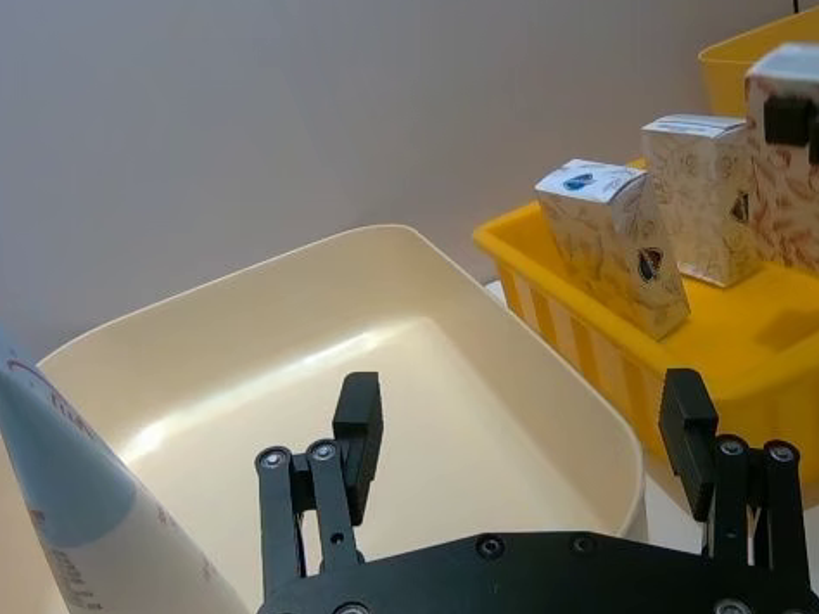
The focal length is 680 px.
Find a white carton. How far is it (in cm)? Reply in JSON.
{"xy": [598, 204], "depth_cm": 34.8}
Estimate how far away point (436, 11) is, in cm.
45.6
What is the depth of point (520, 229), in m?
0.44
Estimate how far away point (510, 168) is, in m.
0.51
